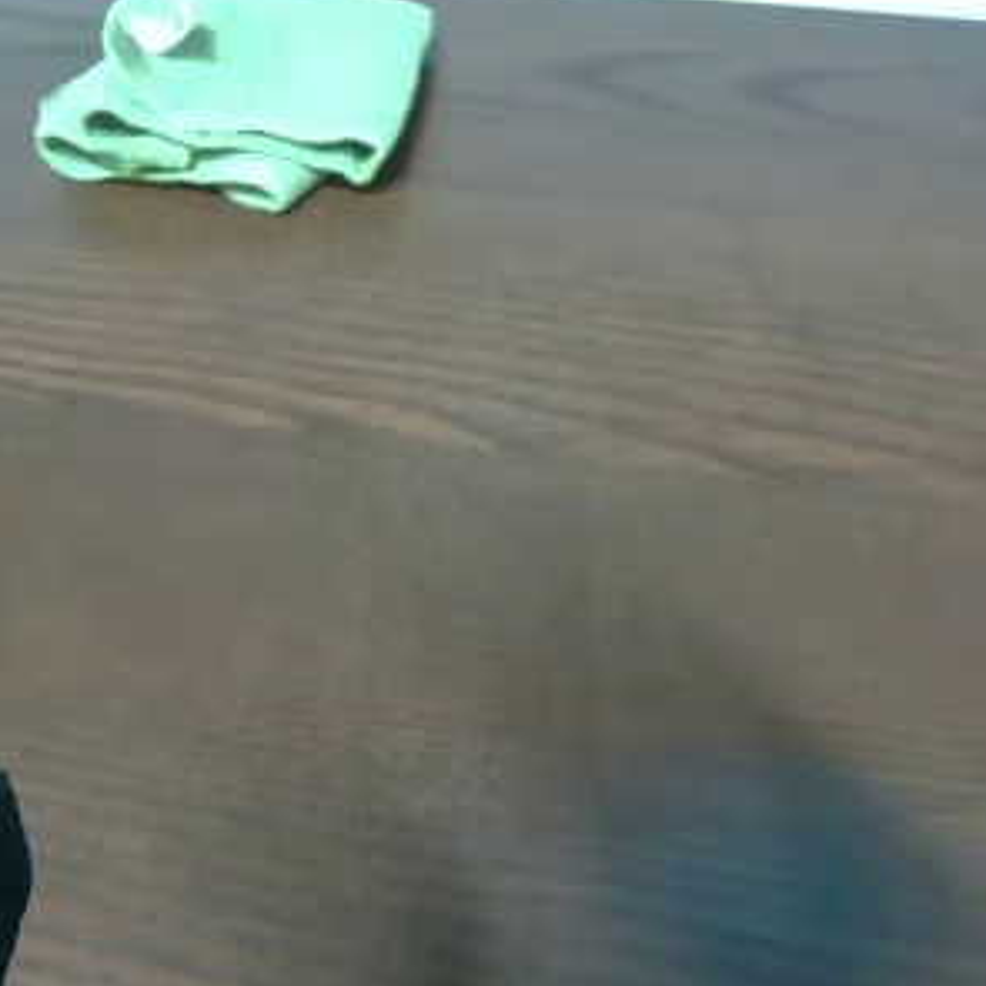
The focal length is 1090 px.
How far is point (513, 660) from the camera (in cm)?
27.2
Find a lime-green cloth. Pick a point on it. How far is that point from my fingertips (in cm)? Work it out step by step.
Where the fingertips would meet: at (501, 830), depth ≈ 9.5 cm
Lime-green cloth: at (249, 88), depth ≈ 42.5 cm
Forward = object depth − fingertip depth = 42.5 − 9.5 = 33.0 cm
Right of the fingertips ≈ -10.3 cm
Down from the fingertips ≈ -17.4 cm
Straight-line distance = √(forward² + right² + down²) = √(33.0² + (-10.3)² + (-17.4)²) = 38.7 cm
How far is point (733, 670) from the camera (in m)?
0.272
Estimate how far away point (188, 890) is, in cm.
22.8
